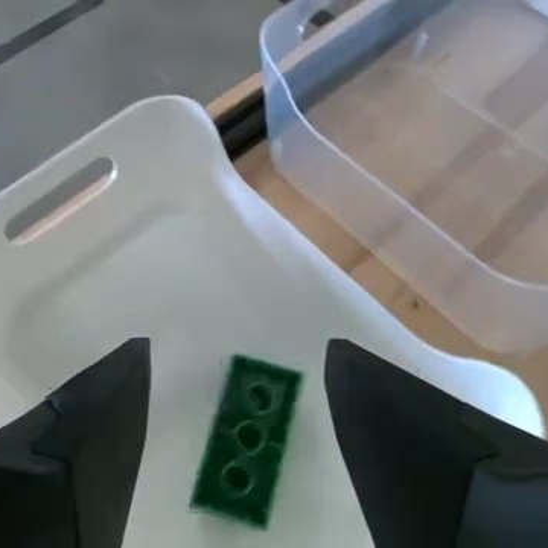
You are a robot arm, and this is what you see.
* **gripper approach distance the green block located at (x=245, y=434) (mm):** 78
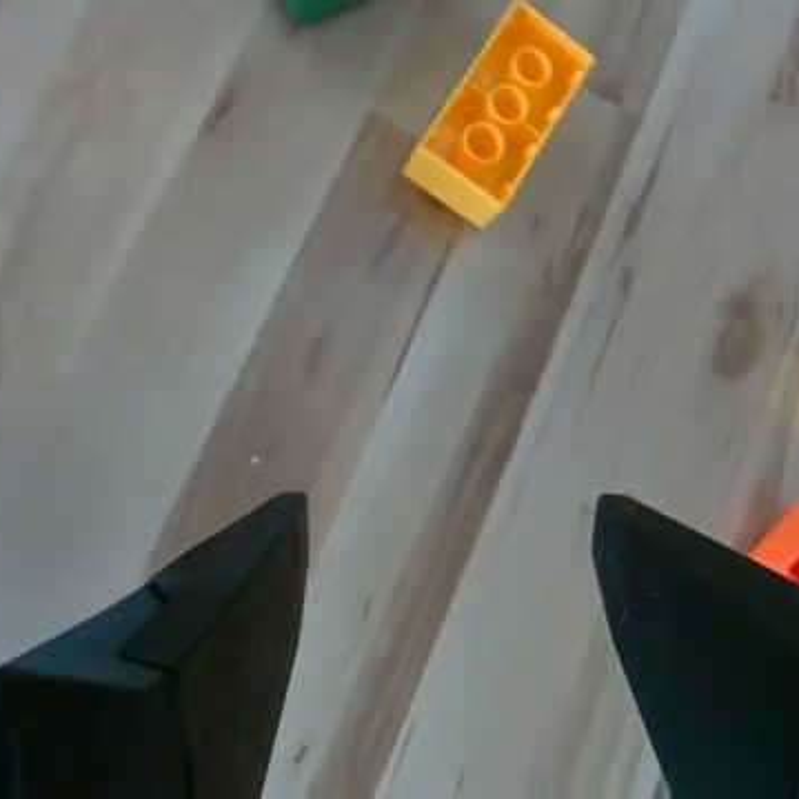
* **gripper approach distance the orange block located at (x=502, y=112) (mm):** 149
